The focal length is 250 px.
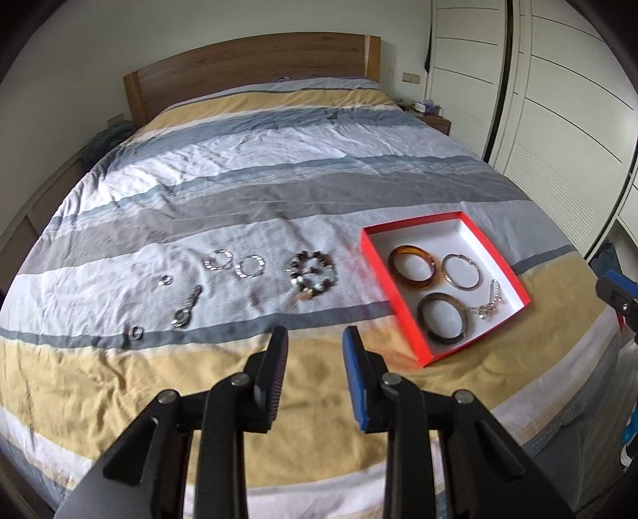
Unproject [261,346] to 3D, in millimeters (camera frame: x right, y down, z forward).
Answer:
(-63, 89, 268)

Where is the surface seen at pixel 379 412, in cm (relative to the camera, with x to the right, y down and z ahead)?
(2.1, 4.7, 6.8)

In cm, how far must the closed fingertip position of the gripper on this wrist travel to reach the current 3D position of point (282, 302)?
18.2

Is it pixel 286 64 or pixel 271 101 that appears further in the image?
pixel 286 64

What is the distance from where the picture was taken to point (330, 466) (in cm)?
17.6

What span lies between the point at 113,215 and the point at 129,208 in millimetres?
58

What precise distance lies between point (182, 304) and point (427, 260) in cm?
36.3

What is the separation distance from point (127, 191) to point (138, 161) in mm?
309

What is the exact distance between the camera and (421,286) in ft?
1.037

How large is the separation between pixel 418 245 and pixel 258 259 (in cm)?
25.2

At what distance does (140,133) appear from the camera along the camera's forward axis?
98.6cm

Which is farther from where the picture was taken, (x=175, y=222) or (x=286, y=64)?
(x=286, y=64)

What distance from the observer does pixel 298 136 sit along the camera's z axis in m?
0.729

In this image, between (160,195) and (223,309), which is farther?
(160,195)

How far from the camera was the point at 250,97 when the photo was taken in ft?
3.498

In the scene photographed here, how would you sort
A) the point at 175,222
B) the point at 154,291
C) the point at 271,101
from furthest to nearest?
the point at 271,101 → the point at 175,222 → the point at 154,291

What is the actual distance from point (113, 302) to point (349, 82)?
64.00 inches

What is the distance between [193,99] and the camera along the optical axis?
1.064 meters

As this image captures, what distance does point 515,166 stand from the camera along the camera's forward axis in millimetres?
1003

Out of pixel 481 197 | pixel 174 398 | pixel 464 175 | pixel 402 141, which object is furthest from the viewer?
pixel 402 141

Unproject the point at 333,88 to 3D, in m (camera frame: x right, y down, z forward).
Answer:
(0.105, -1.069, 1.161)

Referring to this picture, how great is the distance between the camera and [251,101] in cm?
106.0

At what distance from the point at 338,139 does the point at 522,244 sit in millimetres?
605

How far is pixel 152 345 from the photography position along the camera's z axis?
26.1cm

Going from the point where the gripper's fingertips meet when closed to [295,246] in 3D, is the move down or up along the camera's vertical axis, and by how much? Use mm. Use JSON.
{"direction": "up", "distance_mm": 69}

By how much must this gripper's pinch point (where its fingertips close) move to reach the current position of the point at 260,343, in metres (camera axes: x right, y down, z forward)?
(-0.064, 0.051, 0.139)

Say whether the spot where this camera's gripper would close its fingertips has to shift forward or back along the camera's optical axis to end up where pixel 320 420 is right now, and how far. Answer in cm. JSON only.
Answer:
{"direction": "forward", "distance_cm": 7.9}
